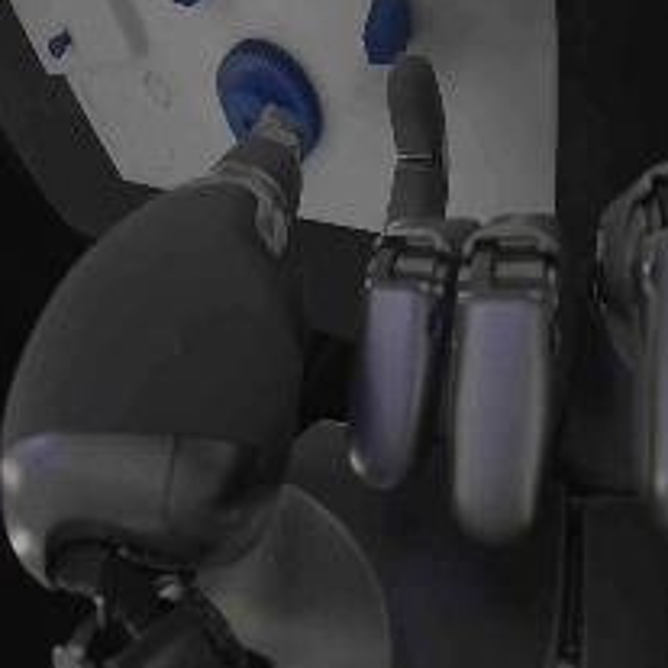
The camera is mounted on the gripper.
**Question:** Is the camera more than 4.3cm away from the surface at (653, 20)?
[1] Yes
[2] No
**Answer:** 1

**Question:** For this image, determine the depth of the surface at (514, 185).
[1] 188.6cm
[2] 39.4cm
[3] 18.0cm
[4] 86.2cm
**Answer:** 3

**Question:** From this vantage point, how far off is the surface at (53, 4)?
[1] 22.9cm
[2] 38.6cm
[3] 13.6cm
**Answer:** 1

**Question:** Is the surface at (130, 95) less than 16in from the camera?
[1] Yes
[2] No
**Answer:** 1

